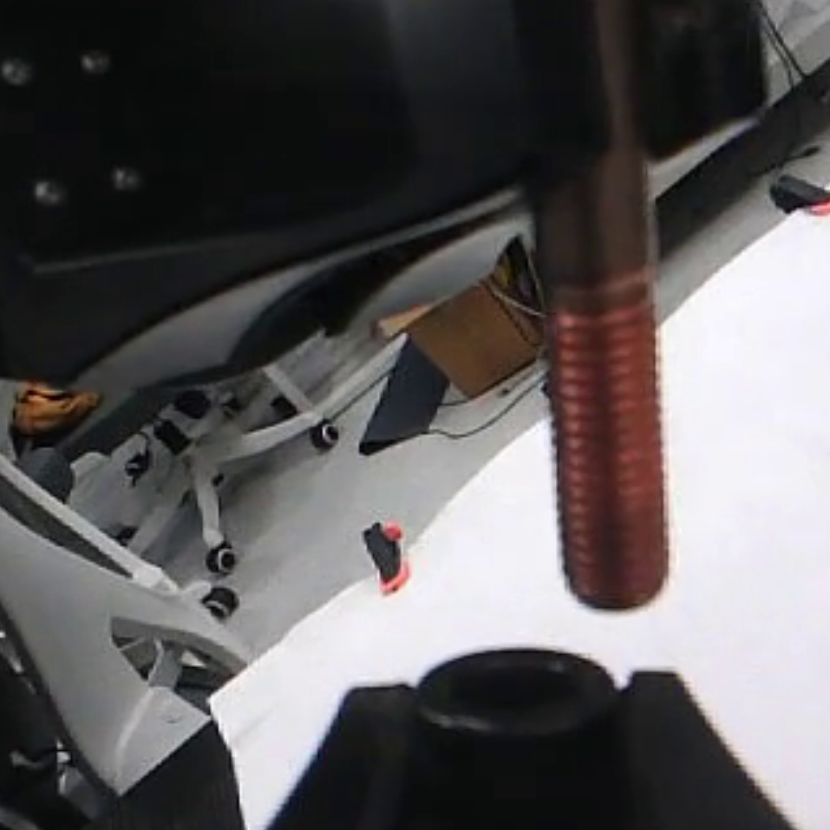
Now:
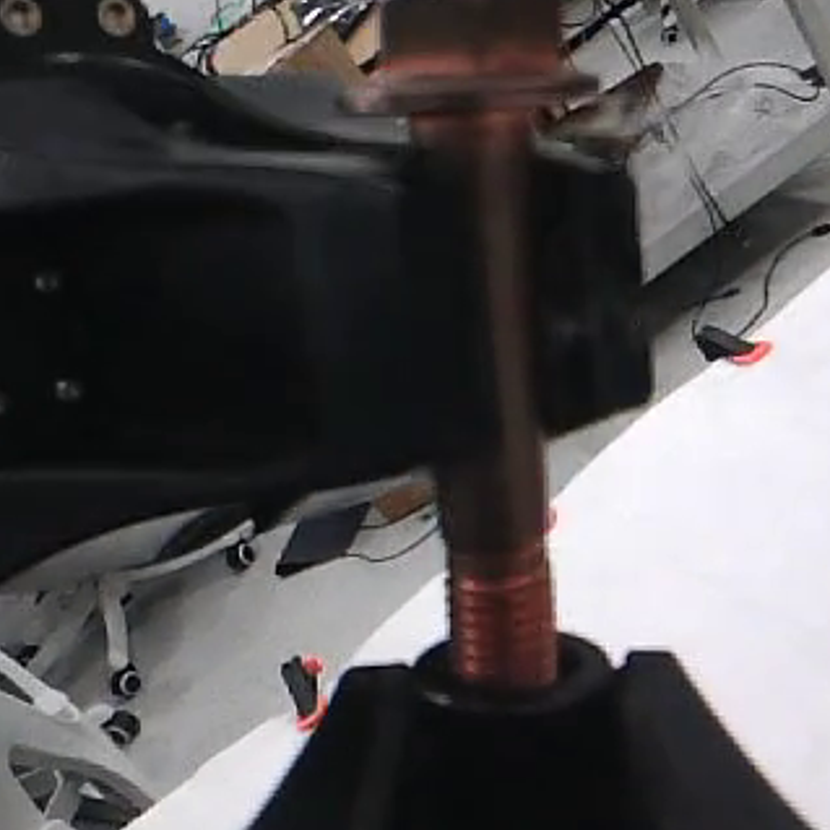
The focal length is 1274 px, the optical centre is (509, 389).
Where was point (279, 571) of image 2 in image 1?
[363, 449]
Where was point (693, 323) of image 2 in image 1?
[769, 183]
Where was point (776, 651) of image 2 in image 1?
out of view
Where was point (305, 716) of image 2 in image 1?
[388, 580]
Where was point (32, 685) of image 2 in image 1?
[130, 561]
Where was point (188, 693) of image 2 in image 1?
[281, 568]
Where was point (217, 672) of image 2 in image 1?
[307, 547]
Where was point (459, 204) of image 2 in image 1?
moved
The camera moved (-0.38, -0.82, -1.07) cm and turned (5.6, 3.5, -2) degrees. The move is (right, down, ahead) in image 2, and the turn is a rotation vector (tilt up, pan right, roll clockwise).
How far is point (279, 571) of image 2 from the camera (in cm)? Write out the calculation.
Same point in image 1: (363, 449)
Lens distortion: small
Without the rotation = (363, 449) rotated by (-5.6, -3.5, 2) degrees = (277, 569)
Parallax in x = 277 - 279 = -2 px, too small to triangulate
Depth by eye ≈ 271.9 cm
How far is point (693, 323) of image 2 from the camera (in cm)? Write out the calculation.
Same point in image 1: (769, 183)
Lens distortion: small
Without the rotation = (769, 183) rotated by (-5.6, -3.5, 2) degrees = (691, 318)
Parallax in y = 318 - 323 = -5 px, too small to triangulate
Depth by eye ≈ 243.0 cm
